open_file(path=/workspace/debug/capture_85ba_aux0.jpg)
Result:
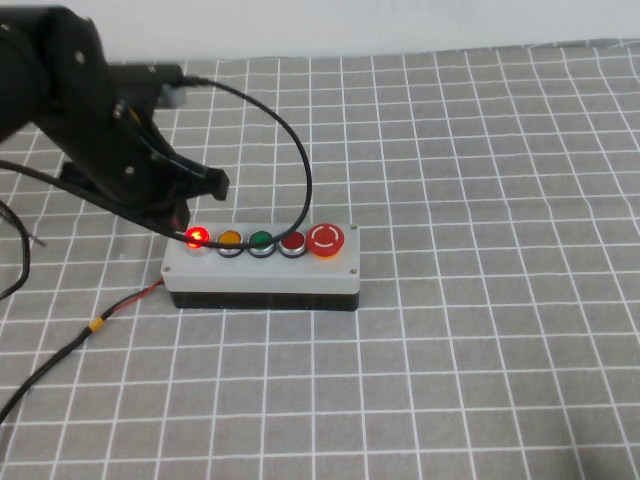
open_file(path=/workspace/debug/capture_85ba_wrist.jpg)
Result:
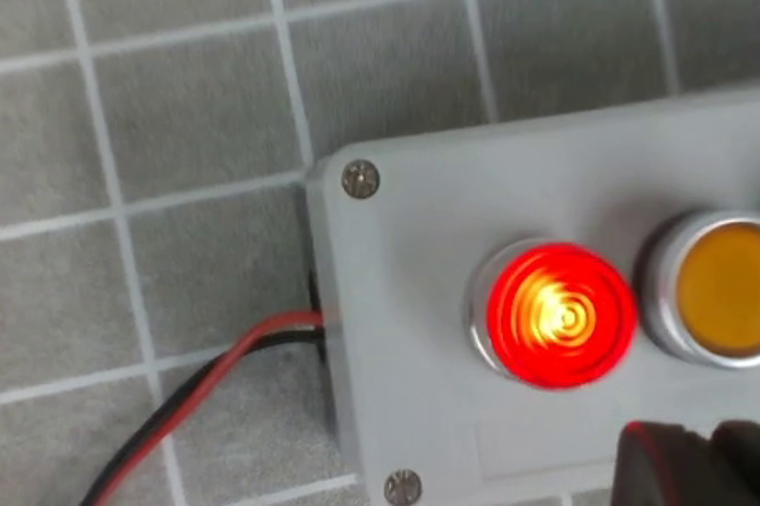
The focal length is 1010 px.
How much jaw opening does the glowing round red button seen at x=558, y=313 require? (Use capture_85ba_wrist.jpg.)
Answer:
2.4 centimeters
